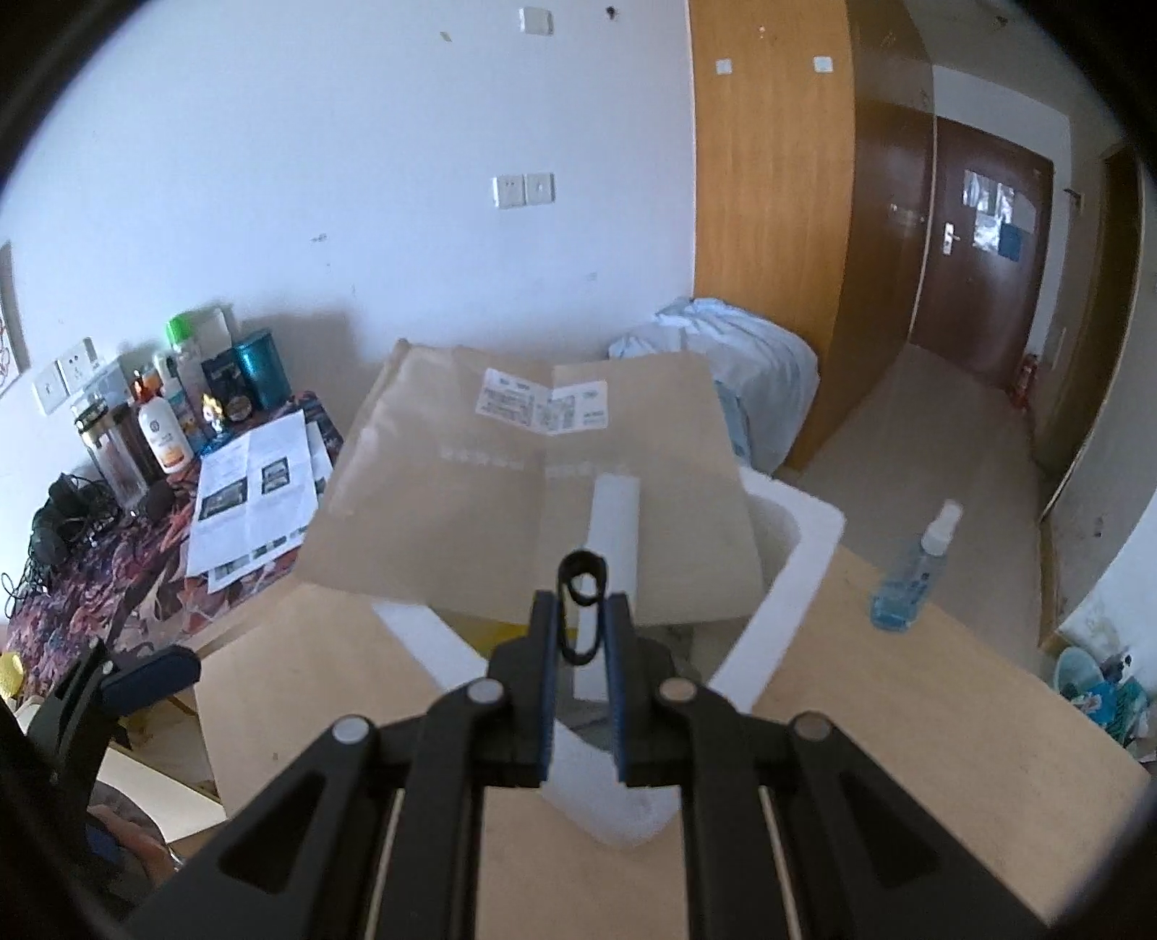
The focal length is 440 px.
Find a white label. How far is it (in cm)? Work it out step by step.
Pixel: (568, 409)
Opposite edges: (479, 397), (607, 411)
Apparent size = sqrt((607 - 479)^2 + (411 - 397)^2) = 129 px
True size: about 7.4 cm
Distance = focal length * true size / apparent size = 440 * 7.4 / 129 = 25.2 cm
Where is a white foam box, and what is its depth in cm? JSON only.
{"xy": [797, 530], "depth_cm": 18.9}
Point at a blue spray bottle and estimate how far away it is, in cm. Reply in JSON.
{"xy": [902, 595], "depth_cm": 27.8}
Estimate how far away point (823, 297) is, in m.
1.179
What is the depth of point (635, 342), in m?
1.350
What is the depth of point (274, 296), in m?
0.674
